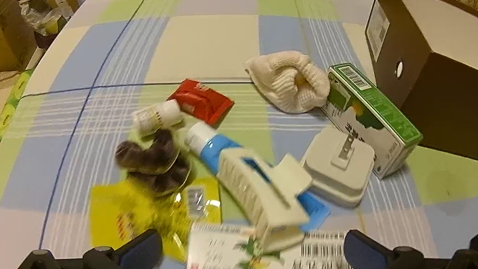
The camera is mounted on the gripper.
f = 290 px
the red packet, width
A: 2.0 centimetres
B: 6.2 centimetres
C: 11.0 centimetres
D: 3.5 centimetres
D
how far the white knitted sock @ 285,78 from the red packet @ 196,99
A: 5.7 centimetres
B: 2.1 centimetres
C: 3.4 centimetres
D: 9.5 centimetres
D
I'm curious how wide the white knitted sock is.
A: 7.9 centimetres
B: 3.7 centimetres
A
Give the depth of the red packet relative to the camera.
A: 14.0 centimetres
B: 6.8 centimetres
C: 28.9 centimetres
C
